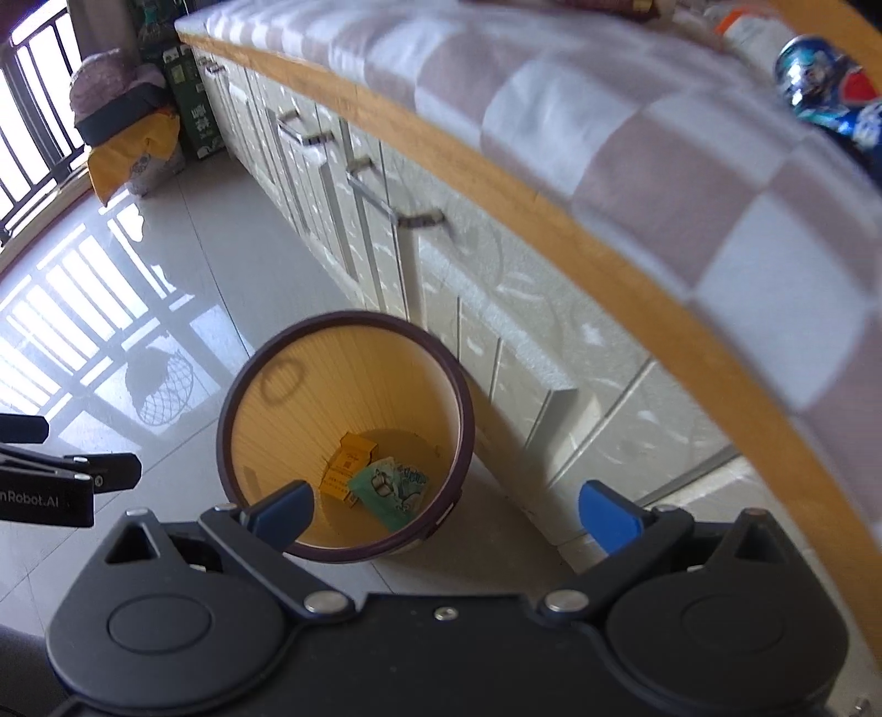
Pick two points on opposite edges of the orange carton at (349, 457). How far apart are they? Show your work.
Physical span: about 10.3 cm
Edges: (334, 500), (359, 434)
Span in pixels = sqrt((359 - 334)^2 + (500 - 434)^2) = 71 px
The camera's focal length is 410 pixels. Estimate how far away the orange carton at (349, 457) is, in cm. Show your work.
Distance = focal length * physical span / span in pixels = 410 * 10.3 / 71 = 59.5 cm
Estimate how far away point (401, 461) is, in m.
0.573
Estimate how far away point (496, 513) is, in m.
0.562
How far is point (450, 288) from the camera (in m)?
0.304
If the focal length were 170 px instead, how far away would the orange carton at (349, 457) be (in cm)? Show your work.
Distance = focal length * physical span / span in pixels = 170 * 10.3 / 71 = 24.7 cm
